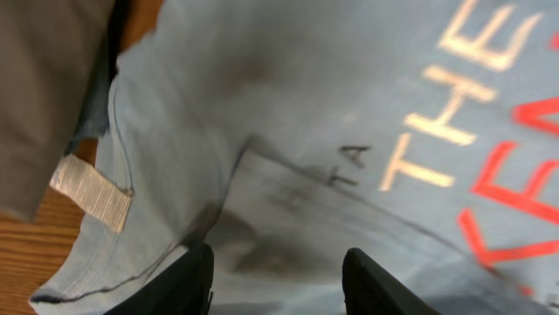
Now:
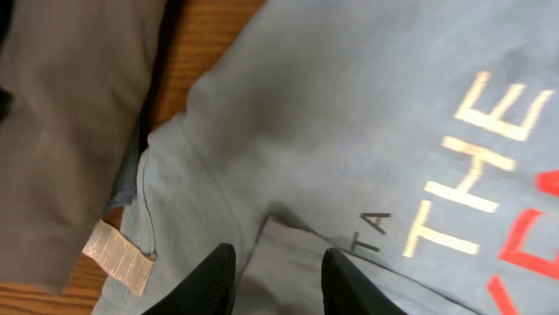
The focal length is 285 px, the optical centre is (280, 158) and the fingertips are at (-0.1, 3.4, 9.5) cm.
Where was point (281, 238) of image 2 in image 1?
[258, 169]
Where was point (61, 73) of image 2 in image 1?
out of view
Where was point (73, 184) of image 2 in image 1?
[33, 100]
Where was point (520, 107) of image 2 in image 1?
[505, 34]
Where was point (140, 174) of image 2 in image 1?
[111, 103]
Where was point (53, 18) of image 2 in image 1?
out of view
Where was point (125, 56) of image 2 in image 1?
out of view
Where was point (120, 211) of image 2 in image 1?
[93, 146]
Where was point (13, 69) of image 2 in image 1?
out of view
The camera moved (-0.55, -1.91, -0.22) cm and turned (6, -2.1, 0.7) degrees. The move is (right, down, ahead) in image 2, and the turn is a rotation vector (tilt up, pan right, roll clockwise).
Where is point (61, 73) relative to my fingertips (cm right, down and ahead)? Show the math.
Same point in image 1: out of view, so can't triangulate
Estimated depth ≈ 9.4 cm
Right of the camera = (x − centre x) × depth ÷ focal length = (61 − 280) × 9.4 ÷ 285 = -7.2 cm
Down from the camera = (y − centre y) × depth ÷ focal length = (73 − 158) × 9.4 ÷ 285 = -2.8 cm
Offset = (right, down, depth) − fingertips = (-7.2, -2.8, 9.4) − (-0.1, 3.4, 9.5) = (-7.1, -6.2, -0.1) cm
Between the fingers? no
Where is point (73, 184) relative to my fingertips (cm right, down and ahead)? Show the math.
Same point in image 1: (33, 100)
Lens distortion: small
Without the rotation = (33, 100) rotated by (-6, 2.1, -0.7) degrees = (54, 135)
Disparity in y = 135 − 184 = -49 px
Pixels from centre = 135 − 158 = -23 px
Depth = (focal length × move down − pixels from centre × move ahead) ÷ disparity = (285 × (-1.91) − (-23) × (-0.22)) ÷ (-49) = (-544.35 − 5.06) ÷ (-49) = -549.41 ÷ (-49) = 11.2 cm
Right of the camera = (x − centre x) × depth ÷ focal length = (73 − 280) × 11.2 ÷ 285 = -8.1 cm
Down from the camera = (y − centre y) × depth ÷ focal length = (184 − 158) × 11.2 ÷ 285 = 1.0 cm
Offset = (right, down, depth) − fingertips = (-8.1, 1.0, 11.2) − (-0.1, 3.4, 9.5) = (-8.0, -2.4, 1.7) cm
Between the fingers? no
